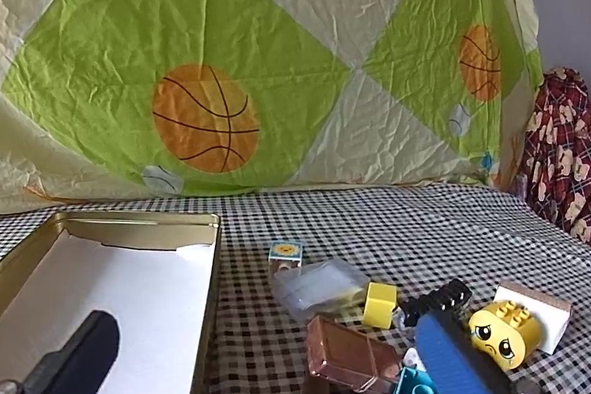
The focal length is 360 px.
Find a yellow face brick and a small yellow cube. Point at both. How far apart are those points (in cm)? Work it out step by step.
Yellow face brick: at (506, 333), depth ≈ 22.0 cm
Small yellow cube: at (379, 303), depth ≈ 27.6 cm
Difference in the image plane ≈ 9.5 cm
Depth difference = 27.6 - 22.0 = 5.6 cm
Straight-line distance = √(difference in the image plane² + depth difference²) = √(9.5² + 5.6²) = 11.0 cm
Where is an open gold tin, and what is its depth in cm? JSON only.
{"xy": [211, 279], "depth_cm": 26.3}
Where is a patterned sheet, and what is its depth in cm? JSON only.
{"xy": [181, 3], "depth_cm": 42.2}
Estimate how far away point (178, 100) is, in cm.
47.2
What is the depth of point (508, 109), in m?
0.672
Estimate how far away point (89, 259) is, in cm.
35.3
